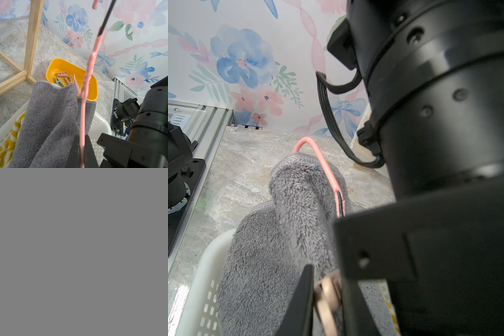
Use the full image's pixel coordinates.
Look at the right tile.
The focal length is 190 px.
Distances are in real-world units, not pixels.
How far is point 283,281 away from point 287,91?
47.9 centimetres

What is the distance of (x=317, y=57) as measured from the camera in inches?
19.63

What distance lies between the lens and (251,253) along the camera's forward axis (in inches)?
7.96

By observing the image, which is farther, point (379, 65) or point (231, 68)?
point (231, 68)

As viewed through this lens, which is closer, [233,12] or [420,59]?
[420,59]

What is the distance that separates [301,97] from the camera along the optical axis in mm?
565

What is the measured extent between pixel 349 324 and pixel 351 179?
1.401 feet

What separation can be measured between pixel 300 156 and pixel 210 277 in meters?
0.17

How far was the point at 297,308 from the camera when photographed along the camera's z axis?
2.40 inches

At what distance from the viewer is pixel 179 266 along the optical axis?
0.893ft

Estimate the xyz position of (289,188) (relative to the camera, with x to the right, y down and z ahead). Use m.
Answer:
(-0.033, 0.013, 0.131)

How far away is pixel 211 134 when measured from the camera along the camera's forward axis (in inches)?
18.36

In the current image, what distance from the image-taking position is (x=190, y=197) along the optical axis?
0.34m

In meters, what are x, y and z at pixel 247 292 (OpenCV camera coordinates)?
(-0.089, 0.116, 0.185)

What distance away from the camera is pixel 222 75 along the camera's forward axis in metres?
0.49

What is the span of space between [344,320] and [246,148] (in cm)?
46.6

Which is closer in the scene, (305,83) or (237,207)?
(237,207)
